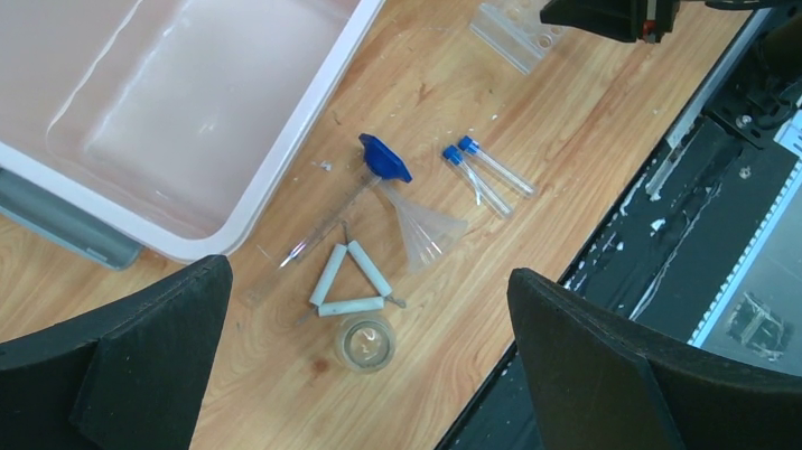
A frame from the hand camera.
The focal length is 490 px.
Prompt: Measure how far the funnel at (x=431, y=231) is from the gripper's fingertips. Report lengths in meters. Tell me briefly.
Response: Looks like 0.286 metres.

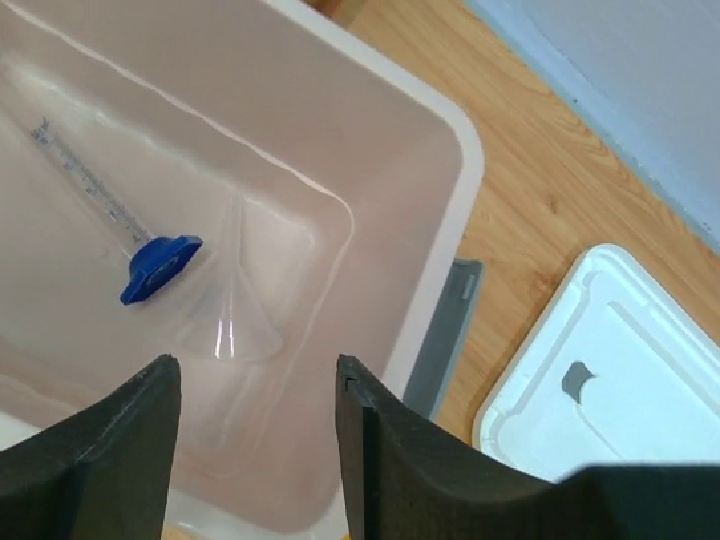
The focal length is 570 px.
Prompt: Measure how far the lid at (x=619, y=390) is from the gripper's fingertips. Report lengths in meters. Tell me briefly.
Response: Looks like 0.401 metres.

